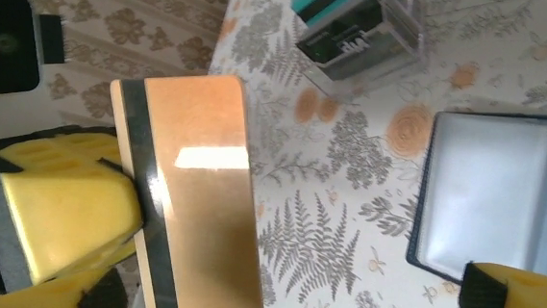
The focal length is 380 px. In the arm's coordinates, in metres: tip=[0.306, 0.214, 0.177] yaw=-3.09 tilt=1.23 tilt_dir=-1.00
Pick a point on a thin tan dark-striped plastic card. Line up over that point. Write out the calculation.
Thin tan dark-striped plastic card: pixel (205, 218)
Going straight down, the gripper lands at: (294, 283)
Error right in the image: about -0.008 m
Error up in the image: about 0.014 m
Image right, in the arm's axes = (cos(yaw), sin(yaw)) = (cos(-3.09), sin(-3.09)) = (-0.999, -0.052)
Image up, in the arm's axes = (-sin(yaw), cos(yaw)) = (0.052, -0.999)
Move = error right * image right + error up * image up = -0.008 * (-0.999, -0.052) + 0.014 * (0.052, -0.999) = (0.009, -0.014) m
New position = tip + move = (0.306, 0.214) + (0.009, -0.014) = (0.315, 0.200) m
Distance to move = sqrt(0.009^2 + (-0.014)^2) = 0.017 m
Already lined up (within 0.02 m)? 0.017 < 0.02, so yes
